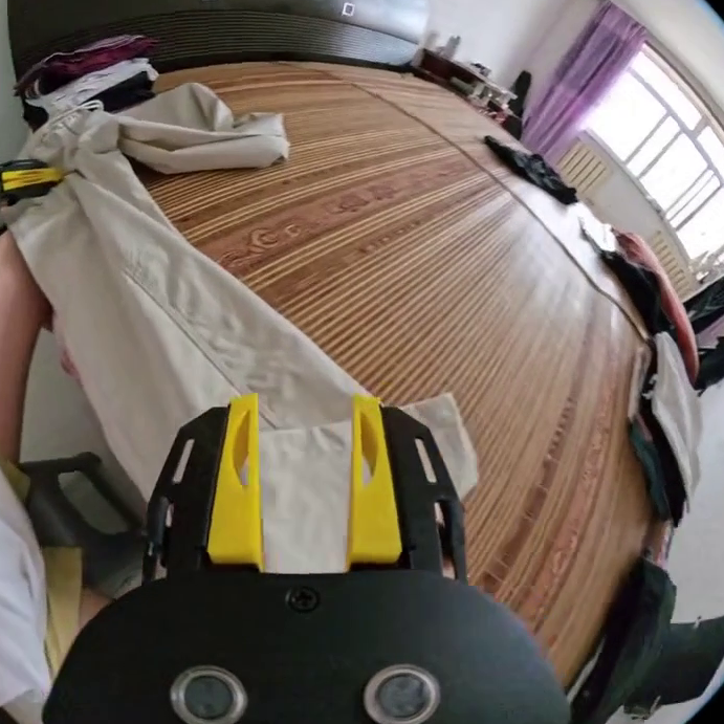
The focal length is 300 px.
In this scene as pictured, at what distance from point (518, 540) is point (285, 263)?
1.867ft

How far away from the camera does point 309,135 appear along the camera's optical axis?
64.7 centimetres

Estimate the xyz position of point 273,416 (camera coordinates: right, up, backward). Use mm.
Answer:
(-104, -65, -340)

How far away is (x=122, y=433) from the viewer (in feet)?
0.891

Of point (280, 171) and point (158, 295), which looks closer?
point (158, 295)

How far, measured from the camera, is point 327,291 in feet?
1.478

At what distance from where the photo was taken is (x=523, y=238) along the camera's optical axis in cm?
79.3

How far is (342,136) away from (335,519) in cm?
89.3

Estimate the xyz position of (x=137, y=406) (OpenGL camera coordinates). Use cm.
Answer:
(-25.8, -5.2, -27.8)

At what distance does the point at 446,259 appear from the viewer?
59.7cm

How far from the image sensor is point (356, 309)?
1.501 ft

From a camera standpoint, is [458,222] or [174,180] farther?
[458,222]

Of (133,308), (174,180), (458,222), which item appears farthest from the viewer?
(458,222)

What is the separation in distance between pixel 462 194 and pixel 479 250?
238 mm

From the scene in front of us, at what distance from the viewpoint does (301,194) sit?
0.528 meters

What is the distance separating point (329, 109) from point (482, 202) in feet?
1.874

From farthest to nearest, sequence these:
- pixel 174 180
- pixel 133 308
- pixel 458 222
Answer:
1. pixel 458 222
2. pixel 174 180
3. pixel 133 308

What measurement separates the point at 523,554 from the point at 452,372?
12.45 inches

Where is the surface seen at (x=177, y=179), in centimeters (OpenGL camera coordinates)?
(-34.7, 36.7, -44.4)

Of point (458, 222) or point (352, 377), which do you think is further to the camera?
point (458, 222)

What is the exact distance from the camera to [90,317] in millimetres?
285

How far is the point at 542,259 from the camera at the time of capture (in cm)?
78.6

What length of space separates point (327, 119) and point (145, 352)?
33.70 inches
